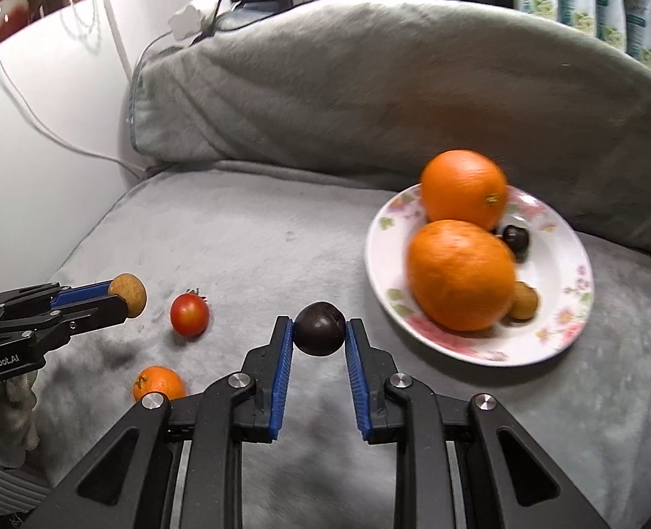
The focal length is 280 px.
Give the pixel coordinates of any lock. not in the image
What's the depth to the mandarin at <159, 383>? 14.5 cm
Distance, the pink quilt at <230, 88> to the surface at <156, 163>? no pink quilt in view
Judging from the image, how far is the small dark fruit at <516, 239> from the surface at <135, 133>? 51.6 cm
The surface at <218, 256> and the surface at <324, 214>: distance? 11.1 cm
